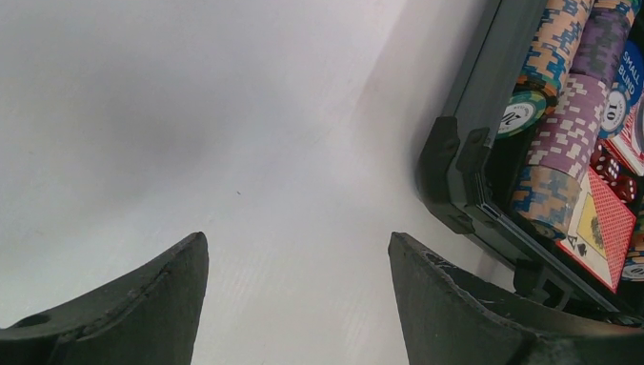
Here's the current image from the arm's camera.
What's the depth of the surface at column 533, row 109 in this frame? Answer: The camera is 24.3cm from the surface at column 533, row 109.
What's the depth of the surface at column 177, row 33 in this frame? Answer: The camera is 17.2cm from the surface at column 177, row 33.
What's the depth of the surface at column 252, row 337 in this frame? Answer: The camera is 18.9cm from the surface at column 252, row 337.
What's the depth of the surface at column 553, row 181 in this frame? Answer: The camera is 24.2cm from the surface at column 553, row 181.
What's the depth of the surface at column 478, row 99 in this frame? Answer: The camera is 21.8cm from the surface at column 478, row 99.
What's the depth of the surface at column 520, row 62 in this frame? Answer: The camera is 21.1cm from the surface at column 520, row 62.
